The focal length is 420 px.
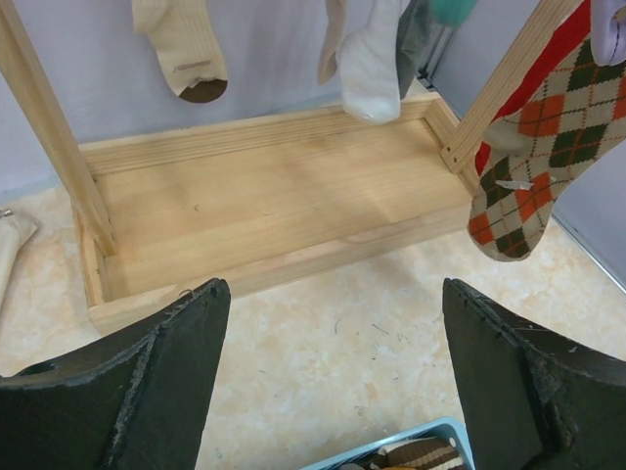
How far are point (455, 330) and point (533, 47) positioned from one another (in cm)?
49.6

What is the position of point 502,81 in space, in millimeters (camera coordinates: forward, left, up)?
(546, -252, 203)

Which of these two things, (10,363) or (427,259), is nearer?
(10,363)

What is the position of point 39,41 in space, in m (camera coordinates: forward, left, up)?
(0.462, 0.291, 0.206)

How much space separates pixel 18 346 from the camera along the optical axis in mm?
452

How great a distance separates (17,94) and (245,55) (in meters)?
0.360

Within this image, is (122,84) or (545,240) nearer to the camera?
(122,84)

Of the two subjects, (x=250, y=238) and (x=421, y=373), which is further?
(x=250, y=238)

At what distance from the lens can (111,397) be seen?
0.245 feet

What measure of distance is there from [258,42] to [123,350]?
1.956 ft

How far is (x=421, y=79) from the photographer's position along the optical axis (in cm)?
84.9

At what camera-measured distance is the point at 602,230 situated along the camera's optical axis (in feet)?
2.256

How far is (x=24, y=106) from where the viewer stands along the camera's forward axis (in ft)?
1.043

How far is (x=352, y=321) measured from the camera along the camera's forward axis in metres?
0.525

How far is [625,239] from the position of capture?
660 mm

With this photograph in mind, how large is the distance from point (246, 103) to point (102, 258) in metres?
0.328

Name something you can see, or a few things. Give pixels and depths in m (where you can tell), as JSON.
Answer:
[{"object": "tan sock", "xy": [181, 50]}, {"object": "white sock", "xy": [373, 69]}, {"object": "argyle sock", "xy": [539, 166], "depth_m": 0.316}]

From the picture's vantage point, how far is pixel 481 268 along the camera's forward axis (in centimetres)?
59.7
